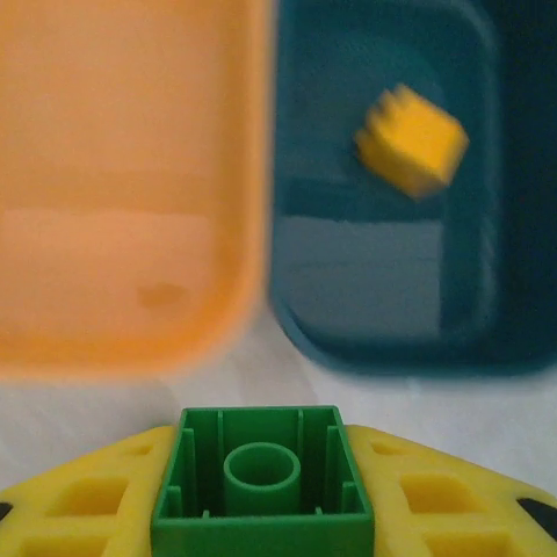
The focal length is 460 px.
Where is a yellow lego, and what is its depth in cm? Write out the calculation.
Pixel: (412, 144)
Edges: (388, 180), (436, 106)
Span in pixels = √((436 − 388)² + (180 − 106)²) = 88 px
True span ≈ 4.5 cm
Depth = focal length × true span / span in pixels = 460 × 4.5 / 88 = 23.5 cm
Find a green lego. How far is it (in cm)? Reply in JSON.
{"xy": [260, 461], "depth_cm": 8.3}
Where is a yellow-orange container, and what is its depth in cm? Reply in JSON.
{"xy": [82, 139], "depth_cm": 23.9}
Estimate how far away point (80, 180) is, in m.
0.24
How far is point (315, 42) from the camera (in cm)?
26.2
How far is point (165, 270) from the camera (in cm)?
24.2
